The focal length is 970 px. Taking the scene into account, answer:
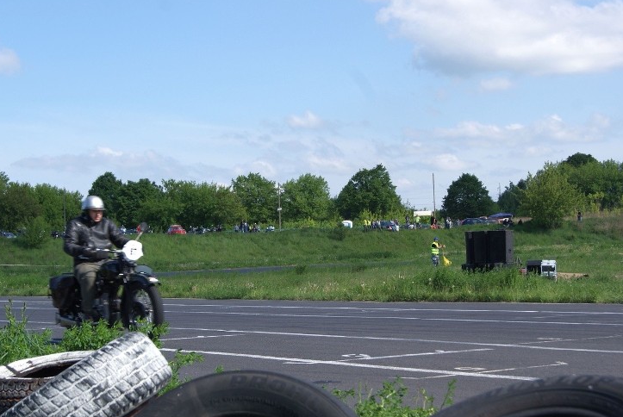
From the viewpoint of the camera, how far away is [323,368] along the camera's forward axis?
10620 mm

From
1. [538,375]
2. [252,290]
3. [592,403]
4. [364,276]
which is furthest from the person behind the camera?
[364,276]

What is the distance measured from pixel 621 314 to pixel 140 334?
14.2 m

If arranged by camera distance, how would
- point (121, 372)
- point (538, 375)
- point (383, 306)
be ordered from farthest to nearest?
point (383, 306) → point (538, 375) → point (121, 372)

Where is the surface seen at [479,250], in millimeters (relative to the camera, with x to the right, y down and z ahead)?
(5222, 1300, 30207)

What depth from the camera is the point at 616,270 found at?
1505 inches

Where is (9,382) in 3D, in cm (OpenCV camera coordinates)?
(-175, 101, 556)

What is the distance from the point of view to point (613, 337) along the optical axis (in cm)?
1354

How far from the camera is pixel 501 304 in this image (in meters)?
21.5

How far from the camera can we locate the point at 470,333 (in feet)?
47.3

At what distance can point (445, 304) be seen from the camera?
22.1 metres

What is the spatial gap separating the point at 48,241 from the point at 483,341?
6426 cm

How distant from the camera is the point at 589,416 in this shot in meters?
3.52

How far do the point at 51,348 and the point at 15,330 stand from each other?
499mm

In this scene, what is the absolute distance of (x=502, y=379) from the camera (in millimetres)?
9368

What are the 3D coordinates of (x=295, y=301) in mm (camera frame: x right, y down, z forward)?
(-405, 2418, 25248)

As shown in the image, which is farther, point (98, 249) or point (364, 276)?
point (364, 276)

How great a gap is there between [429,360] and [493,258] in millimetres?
19014

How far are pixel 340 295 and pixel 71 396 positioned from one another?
67.9 ft

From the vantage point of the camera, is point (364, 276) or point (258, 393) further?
point (364, 276)

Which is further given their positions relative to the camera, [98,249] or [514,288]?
[514,288]

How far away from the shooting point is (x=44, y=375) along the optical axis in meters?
6.29

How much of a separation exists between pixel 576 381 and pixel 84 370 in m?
2.53
